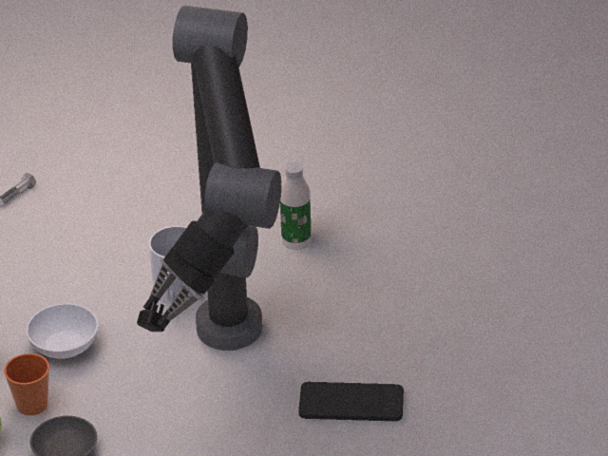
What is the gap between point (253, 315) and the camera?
126.59 inches

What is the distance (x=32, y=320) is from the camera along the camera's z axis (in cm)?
321.7

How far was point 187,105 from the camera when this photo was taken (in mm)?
3731

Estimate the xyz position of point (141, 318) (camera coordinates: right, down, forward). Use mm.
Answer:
(-229, 127, 2801)

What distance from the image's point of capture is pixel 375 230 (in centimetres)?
343.2

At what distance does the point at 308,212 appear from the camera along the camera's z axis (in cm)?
336.0

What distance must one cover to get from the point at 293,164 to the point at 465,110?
1.653ft

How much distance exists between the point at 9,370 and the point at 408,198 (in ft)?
2.65

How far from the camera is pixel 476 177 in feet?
11.62

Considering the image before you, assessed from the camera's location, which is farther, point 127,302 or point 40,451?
point 127,302

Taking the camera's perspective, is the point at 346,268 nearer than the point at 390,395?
No

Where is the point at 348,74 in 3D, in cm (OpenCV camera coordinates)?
(8.4, -29.2, 379.8)

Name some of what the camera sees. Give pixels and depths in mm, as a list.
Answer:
- bowl [62,330]: 3245 mm
- charger [151,318]: 2791 mm

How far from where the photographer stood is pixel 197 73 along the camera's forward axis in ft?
9.36

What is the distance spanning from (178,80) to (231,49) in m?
0.97

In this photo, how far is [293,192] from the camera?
332.4cm

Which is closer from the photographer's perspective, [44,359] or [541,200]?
[44,359]

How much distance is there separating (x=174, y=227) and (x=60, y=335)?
25.9 centimetres
